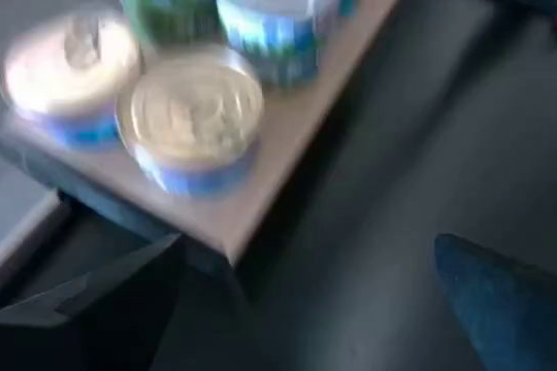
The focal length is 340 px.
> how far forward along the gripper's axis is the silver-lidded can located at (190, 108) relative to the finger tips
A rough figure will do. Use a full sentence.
The axial distance from the jaws to the silver-lidded can located at (190, 108) is 119 mm.
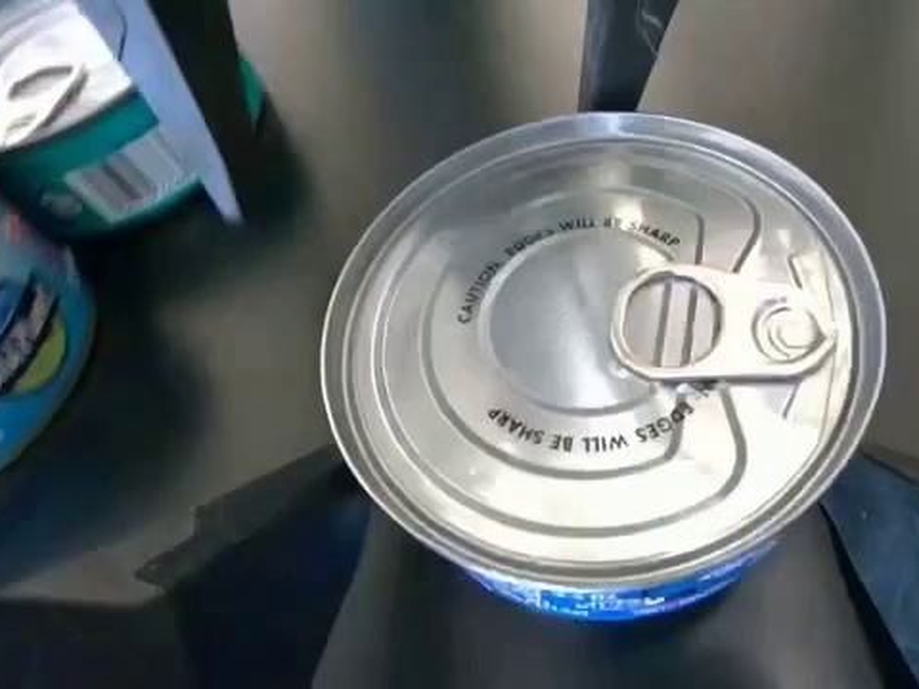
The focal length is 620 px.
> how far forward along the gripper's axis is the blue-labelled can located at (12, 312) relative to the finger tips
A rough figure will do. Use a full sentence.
The axial distance from the jaws to the blue-labelled can located at (12, 312) is 18 mm.
